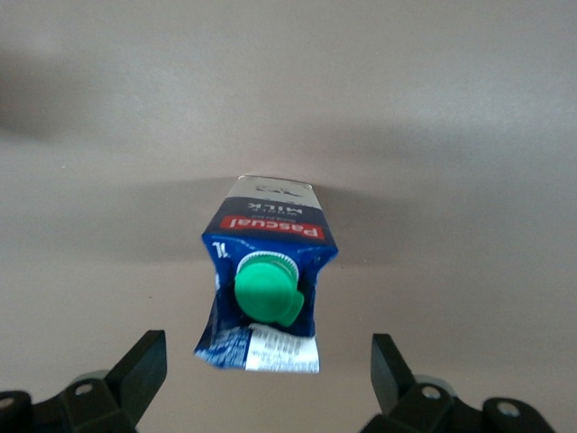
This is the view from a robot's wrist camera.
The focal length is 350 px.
- depth of the surface at [216, 305]: 18.1 centimetres
- distance from camera to the surface at [134, 126]: 33.6 centimetres
- sensor-to-surface at [488, 32] distance: 32.5 centimetres
- sensor-to-surface at [263, 290] distance: 16.8 centimetres
- spatial distance the surface at [21, 245] to the surface at [216, 305]: 30.7 centimetres
- sensor-to-surface at [62, 247] distance: 36.7 centimetres
